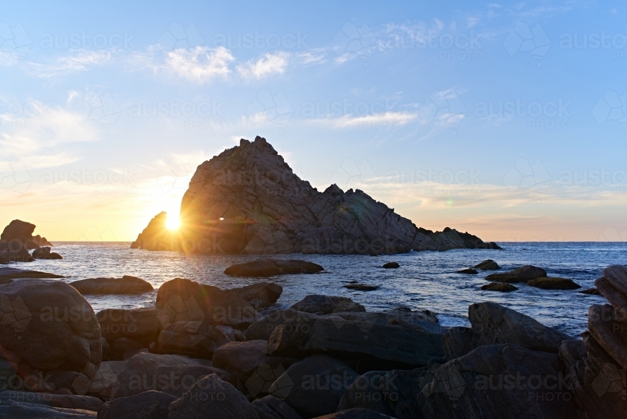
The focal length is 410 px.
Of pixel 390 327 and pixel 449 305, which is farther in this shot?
pixel 449 305

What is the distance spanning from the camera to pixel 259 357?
30.3 feet

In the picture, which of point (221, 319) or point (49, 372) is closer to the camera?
point (49, 372)

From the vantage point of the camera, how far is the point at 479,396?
5914 mm

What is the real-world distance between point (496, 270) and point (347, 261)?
22737 millimetres

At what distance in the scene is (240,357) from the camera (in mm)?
9195

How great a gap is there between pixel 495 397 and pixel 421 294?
21755 mm

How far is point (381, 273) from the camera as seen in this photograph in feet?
140

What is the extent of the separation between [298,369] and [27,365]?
5.31m

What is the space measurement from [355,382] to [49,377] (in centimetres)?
595

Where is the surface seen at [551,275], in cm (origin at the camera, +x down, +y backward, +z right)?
(645, -3991, 2321)

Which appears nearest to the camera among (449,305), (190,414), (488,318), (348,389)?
(190,414)

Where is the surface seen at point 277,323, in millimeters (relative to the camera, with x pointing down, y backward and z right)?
(3574, -12781, -1126)

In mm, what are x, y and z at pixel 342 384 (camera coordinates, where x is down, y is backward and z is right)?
(3279, -7656, 534)

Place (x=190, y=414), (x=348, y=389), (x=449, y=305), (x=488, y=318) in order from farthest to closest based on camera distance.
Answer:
(x=449, y=305), (x=488, y=318), (x=348, y=389), (x=190, y=414)

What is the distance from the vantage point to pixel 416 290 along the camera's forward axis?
28.9 meters

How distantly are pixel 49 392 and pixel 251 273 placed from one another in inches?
1329

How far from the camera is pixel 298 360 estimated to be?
8992mm

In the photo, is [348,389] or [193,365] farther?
[193,365]

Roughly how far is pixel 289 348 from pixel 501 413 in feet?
15.0

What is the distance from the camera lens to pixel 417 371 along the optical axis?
7.65 meters

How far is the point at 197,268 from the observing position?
49750 millimetres

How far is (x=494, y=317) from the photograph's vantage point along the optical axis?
8.25 metres
